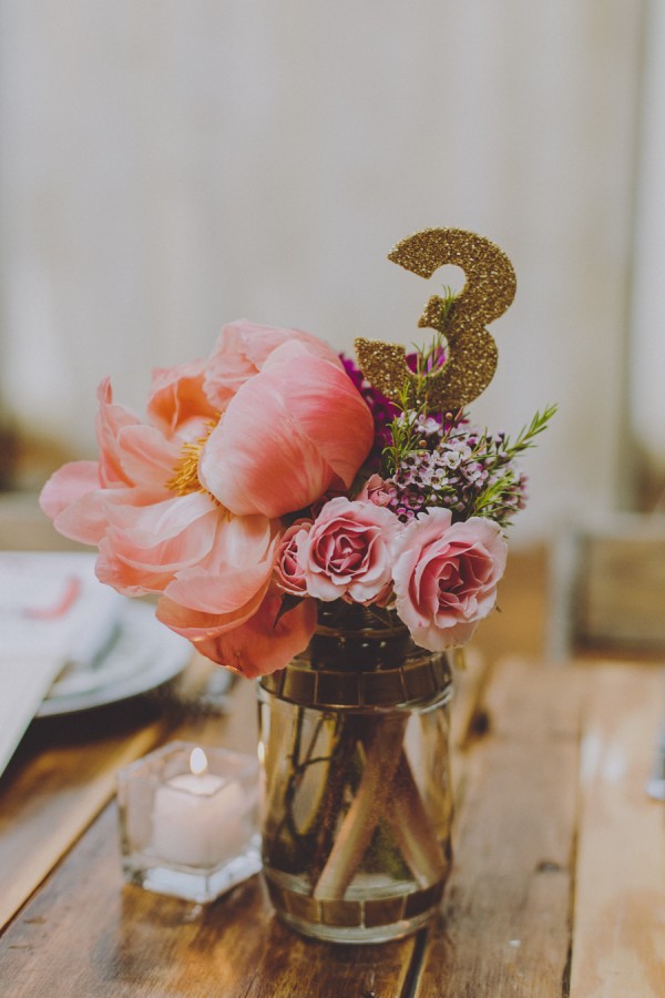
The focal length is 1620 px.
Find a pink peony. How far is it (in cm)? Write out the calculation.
Position in the image: (217, 482)
Edge pixels: (147, 592), (310, 336)
Apparent size = √((310 - 147)² + (592 - 336)²) = 303 px
Real size ≈ 11.4 cm
Distance from the camera = focal length × real size / apparent size = 1620 × 11.4 / 303 = 61.0 cm
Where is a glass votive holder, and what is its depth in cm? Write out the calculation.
Position in the image: (190, 821)
Edge pixels: (186, 898), (193, 745)
Apparent size = √((193 - 186)² + (898 - 745)²) = 153 px
Real size ≈ 6.6 cm
Distance from the camera = focal length × real size / apparent size = 1620 × 6.6 / 153 = 69.9 cm
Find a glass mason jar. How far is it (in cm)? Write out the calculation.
Position in the image: (356, 780)
Edge pixels: (353, 939), (359, 607)
Apparent size = √((359 - 353)² + (939 - 607)²) = 332 px
Real size ≈ 13.2 cm
Distance from the camera = focal length × real size / apparent size = 1620 × 13.2 / 332 = 64.4 cm
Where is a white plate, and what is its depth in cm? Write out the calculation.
Position in the image: (122, 665)
Edge pixels: (38, 716), (177, 634)
Apparent size = √((177 - 38)² + (716 - 634)²) = 161 px
Real size ≈ 8.9 cm
Distance from the camera = focal length × real size / apparent size = 1620 × 8.9 / 161 = 89.6 cm
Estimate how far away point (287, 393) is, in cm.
59.2
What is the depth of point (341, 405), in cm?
60.0
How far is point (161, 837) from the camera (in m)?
0.69
